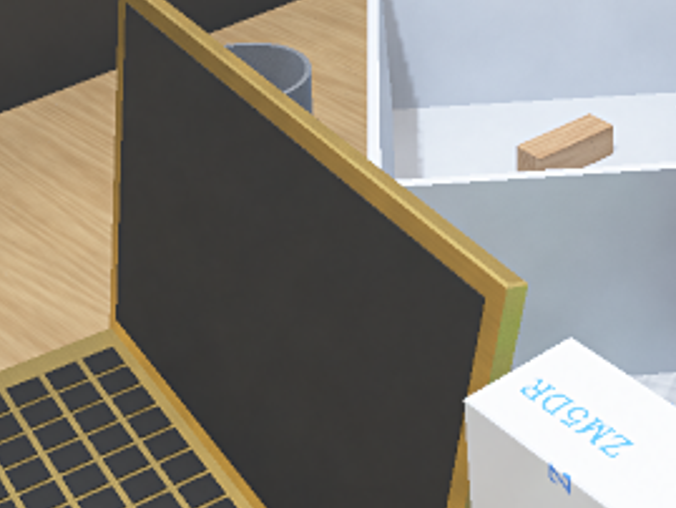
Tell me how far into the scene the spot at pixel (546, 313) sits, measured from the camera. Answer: The spot at pixel (546, 313) sits about 599 millimeters away.
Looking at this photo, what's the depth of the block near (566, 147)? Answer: About 767 millimeters.
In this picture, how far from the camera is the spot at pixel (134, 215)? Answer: Looks like 627 millimeters.
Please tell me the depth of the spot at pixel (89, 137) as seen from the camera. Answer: Its depth is about 884 millimeters.
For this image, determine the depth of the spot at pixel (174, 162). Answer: Roughly 576 millimeters from the viewpoint.
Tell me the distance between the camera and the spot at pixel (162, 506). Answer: It's 567 millimeters away.
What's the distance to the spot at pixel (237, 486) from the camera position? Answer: Maybe 571 millimeters.
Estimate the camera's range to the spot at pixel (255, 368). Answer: Its depth is about 536 millimeters.
